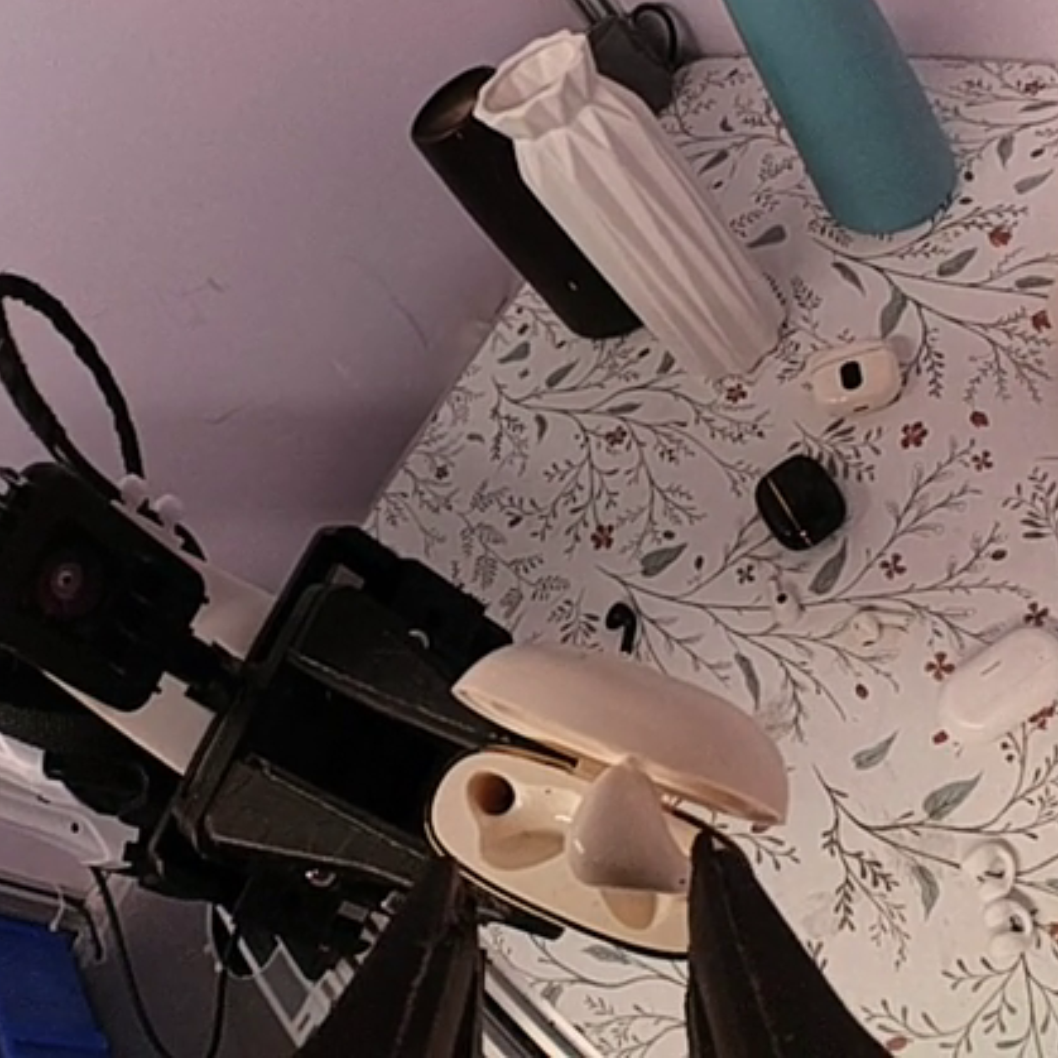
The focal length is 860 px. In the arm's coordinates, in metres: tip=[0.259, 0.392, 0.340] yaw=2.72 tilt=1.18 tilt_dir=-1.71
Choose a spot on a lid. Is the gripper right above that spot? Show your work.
Lid: at (602, 710)
Where the gripper would land: (624, 895)
Offset right in the image ~ -0.001 m
Offset up in the image ~ 0.026 m
Image right, in the arm's axes = (cos(yaw), sin(yaw)) = (cos(2.72), sin(2.72)) = (-0.912, 0.409)
Image up, in the arm's axes = (-sin(yaw), cos(yaw)) = (-0.409, -0.912)
Move = offset right * image right + offset up * image up = -0.001 * (-0.912, 0.409) + 0.026 * (-0.409, -0.912) = (-0.010, -0.024) m
New position = tip + move = (0.259, 0.392) + (-0.010, -0.024) = (0.249, 0.368) m
Distance to move = sqrt((-0.010)**2 + (-0.024)**2) = 0.026 m
Lined up (within 0.02 m)? 0.026 >= 0.02, so no
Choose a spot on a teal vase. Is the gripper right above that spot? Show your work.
Teal vase: at (821, 41)
Where the gripper would land: (624, 895)
Offset right in the image ~ 0.064 m
Offset up in the image ~ 0.415 m
Image right, in the arm's axes = (cos(yaw), sin(yaw)) = (cos(2.72), sin(2.72)) = (-0.912, 0.409)
Image up, in the arm's axes = (-sin(yaw), cos(yaw)) = (-0.409, -0.912)
Move = offset right * image right + offset up * image up = 0.064 * (-0.912, 0.409) + 0.415 * (-0.409, -0.912) = (-0.228, -0.352) m
New position = tip + move = (0.259, 0.392) + (-0.228, -0.352) = (0.031, 0.040) m
Distance to move = sqrt((-0.228)**2 + (-0.352)**2) = 0.419 m
Lined up (within 0.02 m)? 0.419 >= 0.02, so no
